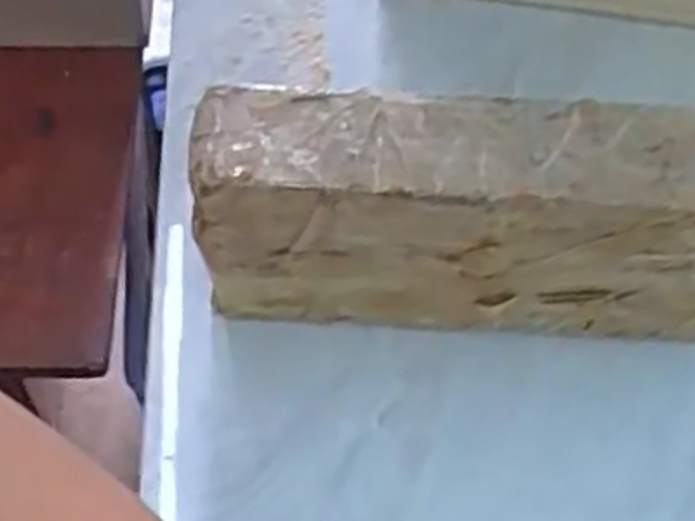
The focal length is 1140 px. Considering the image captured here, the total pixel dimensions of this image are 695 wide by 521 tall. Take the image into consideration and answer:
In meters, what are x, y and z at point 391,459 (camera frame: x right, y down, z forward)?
(0.017, 0.075, 0.427)

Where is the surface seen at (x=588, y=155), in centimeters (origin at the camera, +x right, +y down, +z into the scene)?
(7.9, -3.5, 37.5)

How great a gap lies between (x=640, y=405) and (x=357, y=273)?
123 millimetres

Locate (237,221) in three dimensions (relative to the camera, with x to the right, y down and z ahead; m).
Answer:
(-0.037, -0.013, 0.386)

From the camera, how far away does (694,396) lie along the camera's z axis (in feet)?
1.445

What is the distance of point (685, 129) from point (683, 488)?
0.138 m

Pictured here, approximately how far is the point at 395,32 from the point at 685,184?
0.209 metres

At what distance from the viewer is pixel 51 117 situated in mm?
793

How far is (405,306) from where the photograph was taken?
0.435 m

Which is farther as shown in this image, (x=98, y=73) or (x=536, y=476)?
(x=98, y=73)

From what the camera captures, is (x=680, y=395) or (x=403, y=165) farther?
(x=680, y=395)

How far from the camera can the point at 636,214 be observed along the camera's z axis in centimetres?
37.0

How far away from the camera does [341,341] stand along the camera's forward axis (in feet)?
1.482

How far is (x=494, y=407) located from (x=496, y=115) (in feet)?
0.392

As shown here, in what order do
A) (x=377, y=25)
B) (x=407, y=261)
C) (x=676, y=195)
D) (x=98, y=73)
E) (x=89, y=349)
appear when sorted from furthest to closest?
1. (x=98, y=73)
2. (x=89, y=349)
3. (x=377, y=25)
4. (x=407, y=261)
5. (x=676, y=195)

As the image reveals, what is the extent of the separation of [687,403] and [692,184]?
107 mm

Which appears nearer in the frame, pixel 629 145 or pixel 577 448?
pixel 629 145

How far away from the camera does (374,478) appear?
42.4cm

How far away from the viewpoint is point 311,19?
0.534 m

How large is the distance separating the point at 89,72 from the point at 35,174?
0.098 meters

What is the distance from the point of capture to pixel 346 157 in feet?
1.220

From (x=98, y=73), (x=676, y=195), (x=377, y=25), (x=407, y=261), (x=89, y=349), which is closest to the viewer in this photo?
(x=676, y=195)

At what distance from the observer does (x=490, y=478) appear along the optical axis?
42.3cm
